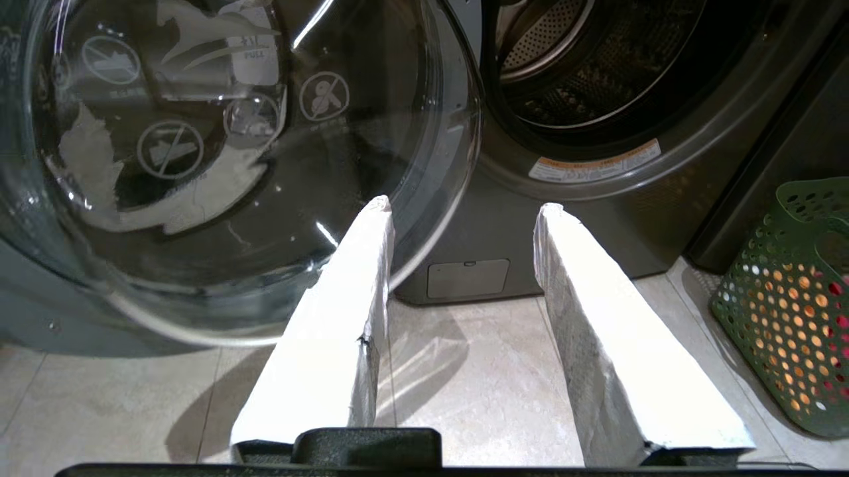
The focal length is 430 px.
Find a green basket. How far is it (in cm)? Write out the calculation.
Position in the image: (779, 303)
Endpoints: (780, 186), (780, 405)
Span in pixels = 405 - 186 = 219 px
True span ~ 40.5 cm
Distance = focal length * true span / span in pixels = 430 * 40.5 / 219 = 79.5 cm
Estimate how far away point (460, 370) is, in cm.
85.3
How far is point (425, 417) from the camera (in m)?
0.785
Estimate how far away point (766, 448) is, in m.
0.752
